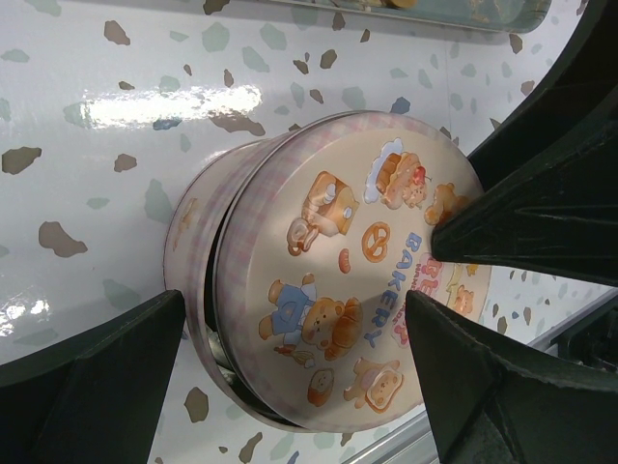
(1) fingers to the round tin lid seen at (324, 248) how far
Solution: 0.026 m
